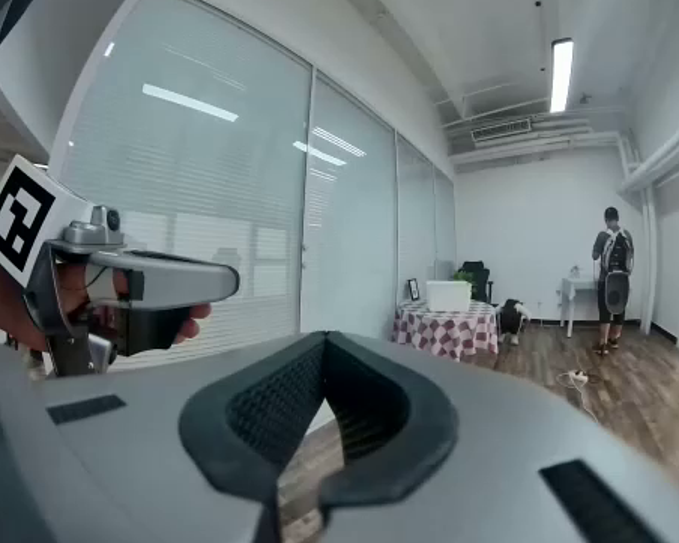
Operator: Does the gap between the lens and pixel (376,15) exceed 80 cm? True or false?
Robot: true
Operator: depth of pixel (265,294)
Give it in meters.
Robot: Roughly 1.137 m from the viewpoint.
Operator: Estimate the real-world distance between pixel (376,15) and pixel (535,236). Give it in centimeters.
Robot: ~386.5 cm
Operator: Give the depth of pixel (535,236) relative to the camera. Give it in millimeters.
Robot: About 3027 mm from the camera.
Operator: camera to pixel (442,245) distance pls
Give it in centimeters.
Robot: Looks like 313.4 cm.
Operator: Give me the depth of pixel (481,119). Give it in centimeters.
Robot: Depth: 293.8 cm.
